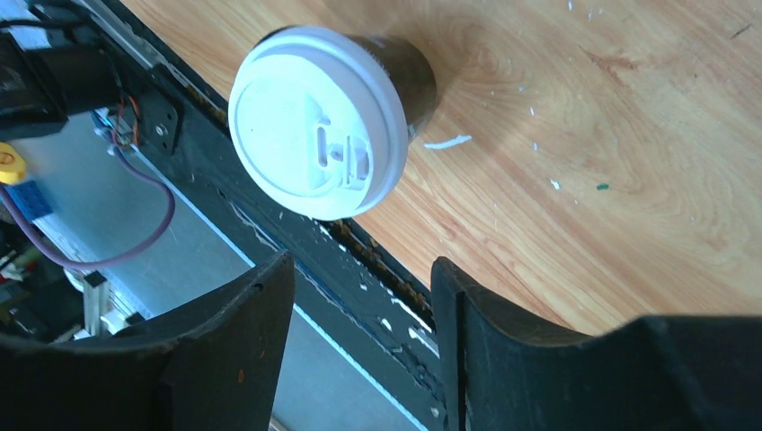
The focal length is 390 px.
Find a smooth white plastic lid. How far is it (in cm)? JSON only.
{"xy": [318, 127], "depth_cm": 16.8}
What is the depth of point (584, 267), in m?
0.247
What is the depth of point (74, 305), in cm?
333.5
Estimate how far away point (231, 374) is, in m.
0.085
